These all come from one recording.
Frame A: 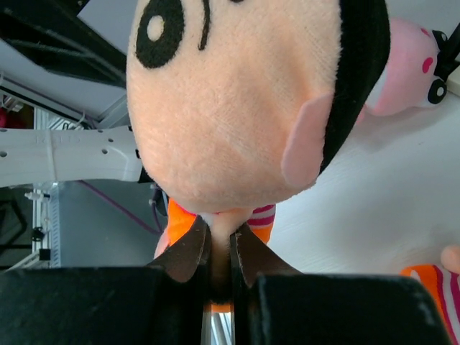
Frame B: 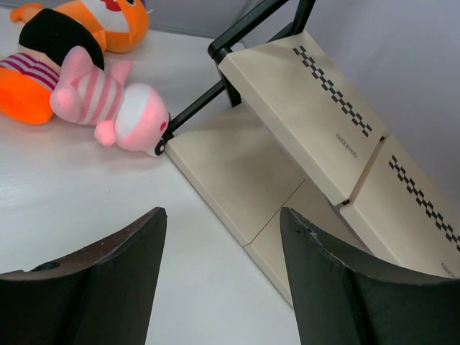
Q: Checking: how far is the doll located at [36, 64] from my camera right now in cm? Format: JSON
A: {"answer_cm": 37.4}
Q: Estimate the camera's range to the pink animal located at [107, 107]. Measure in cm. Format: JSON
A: {"answer_cm": 39.9}
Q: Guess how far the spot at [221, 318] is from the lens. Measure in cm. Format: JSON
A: {"answer_cm": 42.9}
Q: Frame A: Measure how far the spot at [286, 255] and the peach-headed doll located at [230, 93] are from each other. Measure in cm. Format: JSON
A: {"answer_cm": 35.5}
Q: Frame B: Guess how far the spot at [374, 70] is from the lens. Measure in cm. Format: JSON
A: {"answer_cm": 58.9}
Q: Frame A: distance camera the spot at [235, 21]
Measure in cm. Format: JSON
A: {"answer_cm": 7.3}
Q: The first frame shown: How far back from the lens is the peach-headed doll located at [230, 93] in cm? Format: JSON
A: {"answer_cm": 7.7}
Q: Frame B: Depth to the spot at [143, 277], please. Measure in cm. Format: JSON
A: {"answer_cm": 10.7}
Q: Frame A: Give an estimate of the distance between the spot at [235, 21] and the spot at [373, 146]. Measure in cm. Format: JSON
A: {"answer_cm": 35.4}
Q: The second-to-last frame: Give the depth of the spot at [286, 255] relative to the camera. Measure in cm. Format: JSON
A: {"answer_cm": 39.5}
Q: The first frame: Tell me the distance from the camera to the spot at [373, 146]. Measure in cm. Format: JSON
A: {"answer_cm": 37.2}
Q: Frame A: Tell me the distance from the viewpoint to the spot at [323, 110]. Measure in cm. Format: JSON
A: {"answer_cm": 8.1}
